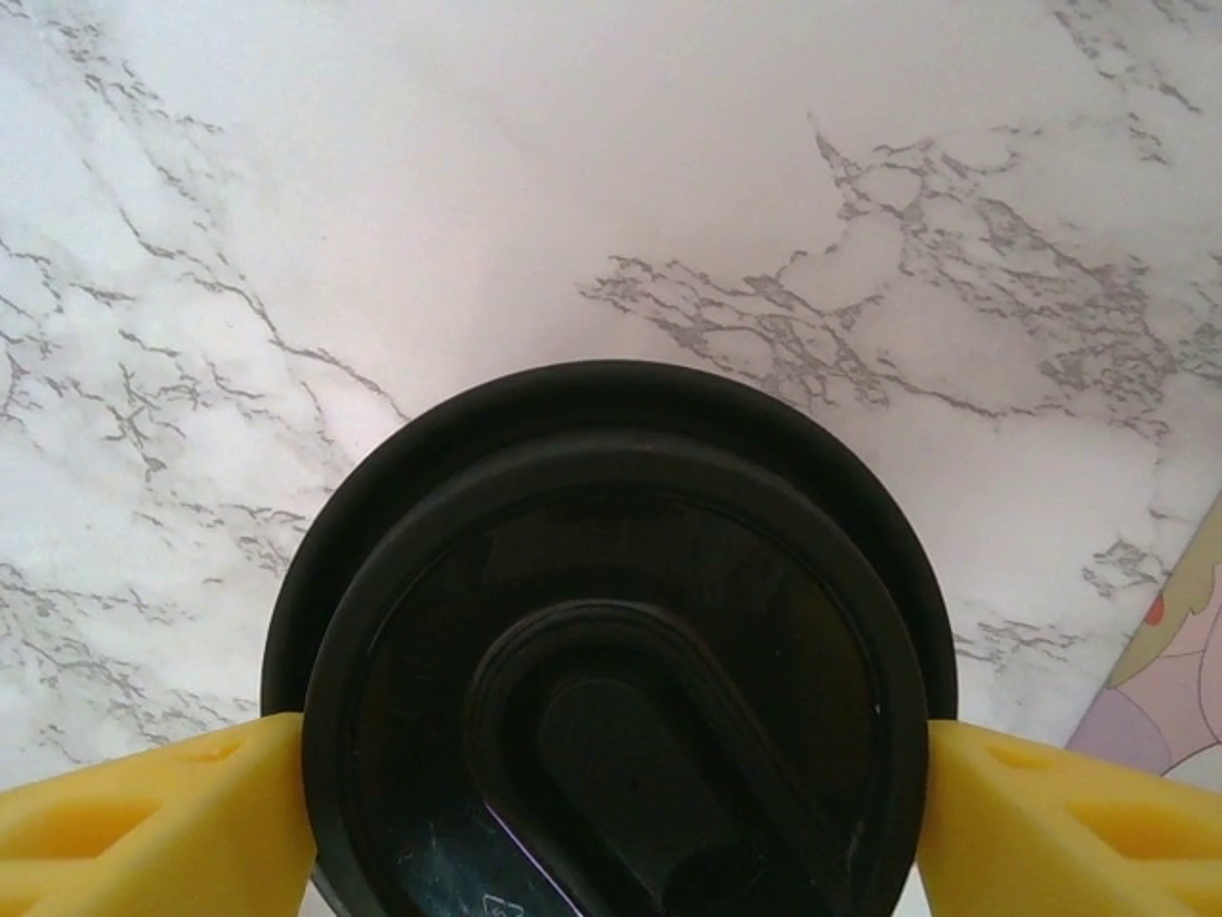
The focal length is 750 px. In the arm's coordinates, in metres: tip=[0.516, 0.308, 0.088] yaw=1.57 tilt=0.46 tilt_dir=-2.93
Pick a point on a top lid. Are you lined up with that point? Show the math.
Top lid: at (629, 669)
Where the gripper would land: (615, 755)
Offset right in the image ≈ 0.002 m
Offset up in the image ≈ 0.012 m
Image right, in the arm's axes = (cos(yaw), sin(yaw)) = (cos(1.57), sin(1.57)) = (0.001, 1.000)
Image up, in the arm's axes = (-sin(yaw), cos(yaw)) = (-1.000, 0.001)
Move = offset right × image right + offset up × image up = 0.002 × (0.001, 1.000) + 0.012 × (-1.000, 0.001) = (-0.012, 0.002) m
Target = tip + move = (0.516, 0.308) + (-0.012, 0.002) = (0.504, 0.310) m
Distance to move = √((-0.012)² + 0.002²) = 0.012 m
Lined up (within 0.02 m)? 0.012 < 0.02, so yes
